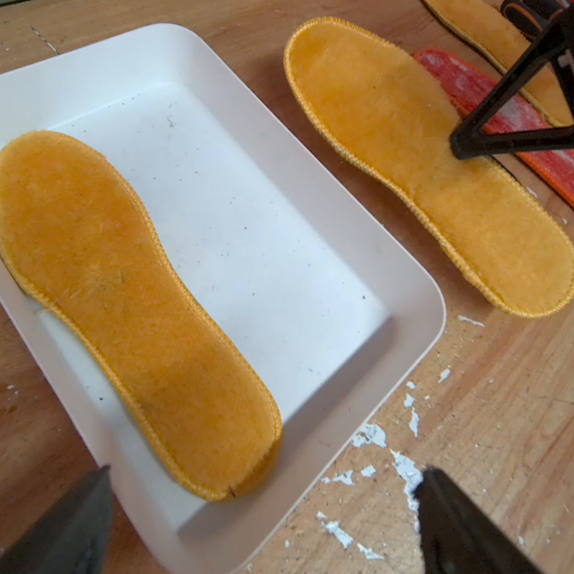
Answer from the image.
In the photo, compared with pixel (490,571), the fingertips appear higher.
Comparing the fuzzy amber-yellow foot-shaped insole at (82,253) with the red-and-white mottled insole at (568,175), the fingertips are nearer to the fuzzy amber-yellow foot-shaped insole.
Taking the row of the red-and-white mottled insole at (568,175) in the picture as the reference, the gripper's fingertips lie below it.
